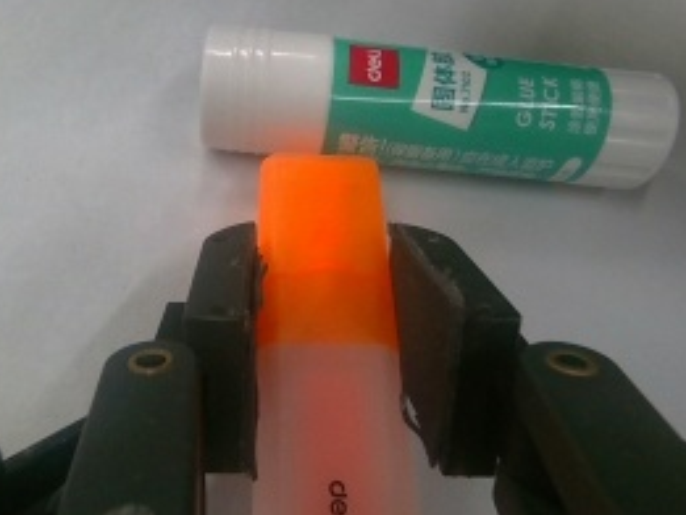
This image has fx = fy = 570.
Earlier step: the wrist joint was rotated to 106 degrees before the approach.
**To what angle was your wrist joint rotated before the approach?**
The wrist joint was rotated to 106 degrees.

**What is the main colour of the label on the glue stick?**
The label on the glue stick is mainly green.

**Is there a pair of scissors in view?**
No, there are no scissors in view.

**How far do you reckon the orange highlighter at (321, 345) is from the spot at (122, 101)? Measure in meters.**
0.087 m

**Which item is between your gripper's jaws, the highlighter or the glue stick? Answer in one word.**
Highlighter

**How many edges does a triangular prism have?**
Nine edges

